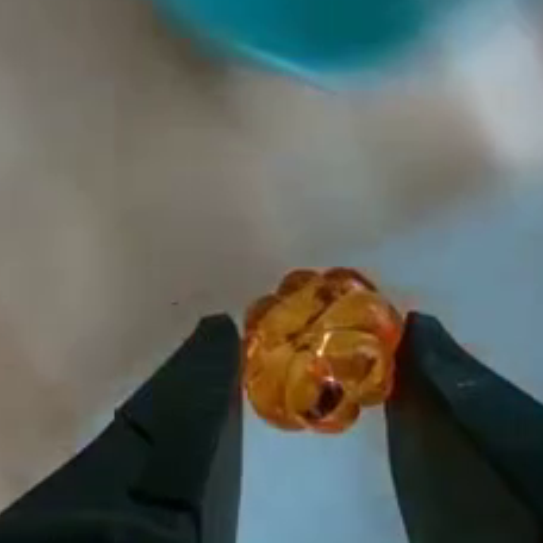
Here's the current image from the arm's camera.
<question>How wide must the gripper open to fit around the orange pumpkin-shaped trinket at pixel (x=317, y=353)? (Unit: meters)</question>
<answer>0.020m</answer>
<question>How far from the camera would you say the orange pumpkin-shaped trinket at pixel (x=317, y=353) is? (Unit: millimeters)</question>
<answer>98mm</answer>
